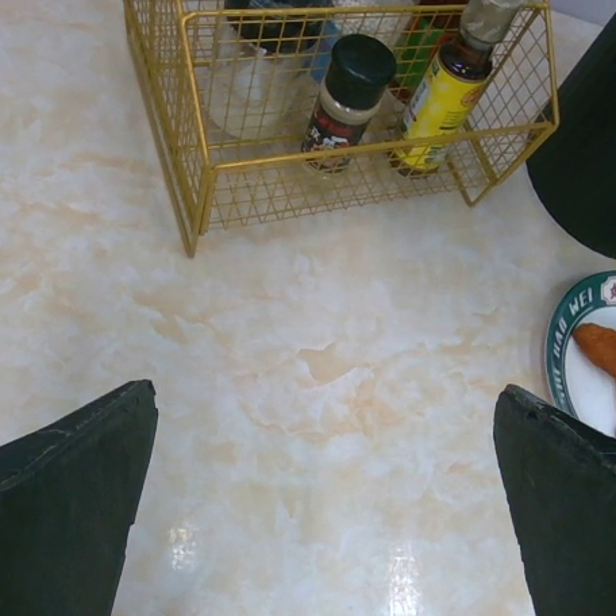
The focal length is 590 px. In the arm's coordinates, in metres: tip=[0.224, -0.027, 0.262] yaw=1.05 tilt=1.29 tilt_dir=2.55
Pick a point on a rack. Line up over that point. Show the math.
Rack: pixel (260, 188)
Where the gripper would land: (217, 506)
Offset right in the image ≈ 0.014 m
Offset up in the image ≈ 0.244 m
Image right, in the arm's axes = (cos(yaw), sin(yaw)) = (cos(1.05), sin(1.05)) = (0.498, 0.867)
Image up, in the arm's axes = (-sin(yaw), cos(yaw)) = (-0.867, 0.498)
Move = offset right * image right + offset up * image up = 0.014 * (0.498, 0.867) + 0.244 * (-0.867, 0.498) = (-0.205, 0.134) m
Goal = tip + move = (0.224, -0.027) + (-0.205, 0.134) = (0.019, 0.107) m
Length of the move = sqrt((-0.205)^2 + 0.134^2) = 0.245 m
Already lined up (within 0.02 m)? 0.245 >= 0.02, so no
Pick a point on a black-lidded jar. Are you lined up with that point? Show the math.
Black-lidded jar: pixel (362, 61)
Where the gripper would land: (217, 506)
Offset right in the image ≈ 0.053 m
Offset up in the image ≈ 0.244 m
Image right, in the arm's axes = (cos(yaw), sin(yaw)) = (cos(1.05), sin(1.05)) = (0.498, 0.867)
Image up, in the arm's axes = (-sin(yaw), cos(yaw)) = (-0.867, 0.498)
Move = offset right * image right + offset up * image up = 0.053 * (0.498, 0.867) + 0.244 * (-0.867, 0.498) = (-0.185, 0.167) m
Goal = tip + move = (0.224, -0.027) + (-0.185, 0.167) = (0.039, 0.140) m
Length of the move = sqrt((-0.185)^2 + 0.167^2) = 0.249 m
Lined up (within 0.02 m)? 0.249 >= 0.02, so no
